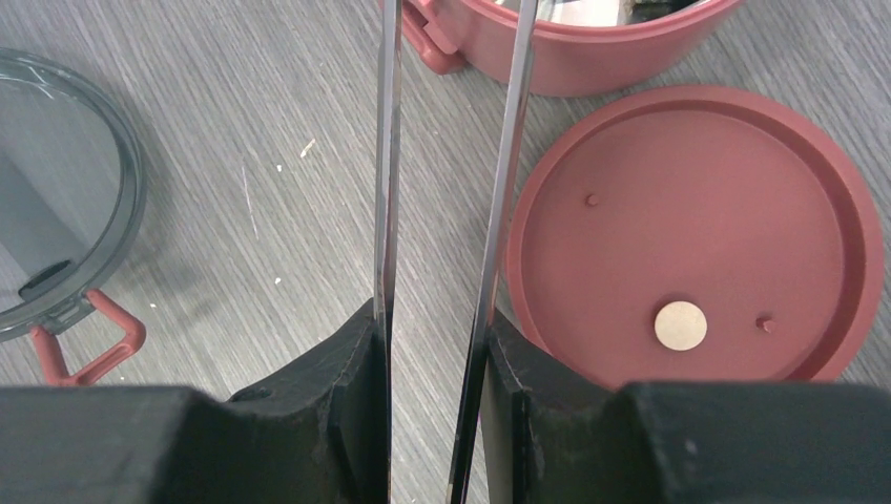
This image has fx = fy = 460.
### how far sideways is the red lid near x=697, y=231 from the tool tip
113 millimetres right

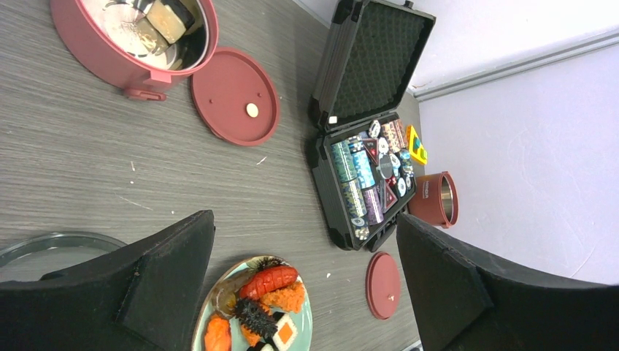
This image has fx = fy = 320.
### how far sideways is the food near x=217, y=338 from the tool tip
101 millimetres left

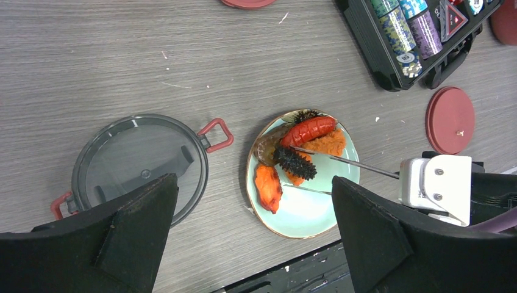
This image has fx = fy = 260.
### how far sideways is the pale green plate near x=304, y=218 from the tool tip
76 millimetres right

